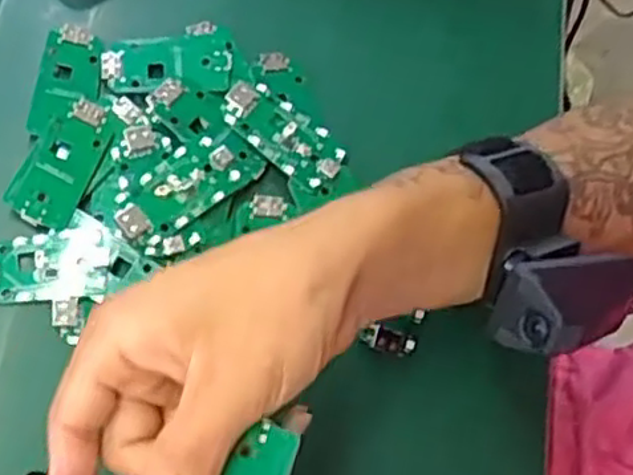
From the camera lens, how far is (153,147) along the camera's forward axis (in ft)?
1.227

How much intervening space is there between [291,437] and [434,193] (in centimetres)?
10.8

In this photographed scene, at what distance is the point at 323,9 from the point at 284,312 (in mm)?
244

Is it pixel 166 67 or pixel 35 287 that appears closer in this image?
pixel 35 287

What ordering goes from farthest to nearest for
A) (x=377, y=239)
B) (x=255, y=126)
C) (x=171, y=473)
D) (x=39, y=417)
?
(x=255, y=126) → (x=39, y=417) → (x=377, y=239) → (x=171, y=473)

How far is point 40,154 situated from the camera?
36.0cm

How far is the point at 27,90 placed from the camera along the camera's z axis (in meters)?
0.385

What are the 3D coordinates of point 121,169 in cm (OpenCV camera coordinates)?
(-9.2, -3.2, 36.9)

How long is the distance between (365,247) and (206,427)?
0.271 feet

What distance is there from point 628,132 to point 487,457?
0.152 metres

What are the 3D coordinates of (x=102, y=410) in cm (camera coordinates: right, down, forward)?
(-7.4, 6.0, 26.5)

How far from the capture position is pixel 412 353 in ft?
1.242

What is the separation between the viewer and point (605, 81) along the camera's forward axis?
144.3 centimetres

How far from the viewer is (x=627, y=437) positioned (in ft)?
1.534

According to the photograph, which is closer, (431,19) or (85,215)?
(85,215)

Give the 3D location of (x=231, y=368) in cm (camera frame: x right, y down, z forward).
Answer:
(-2.7, 4.1, 25.0)

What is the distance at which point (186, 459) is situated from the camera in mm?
247

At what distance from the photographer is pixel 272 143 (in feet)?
1.284

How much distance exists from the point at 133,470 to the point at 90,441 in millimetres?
18

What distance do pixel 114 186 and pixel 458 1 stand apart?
21.9 centimetres

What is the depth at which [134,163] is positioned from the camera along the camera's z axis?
0.370 metres

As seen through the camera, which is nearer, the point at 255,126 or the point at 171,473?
the point at 171,473

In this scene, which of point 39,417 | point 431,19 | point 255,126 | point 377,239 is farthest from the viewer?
point 431,19
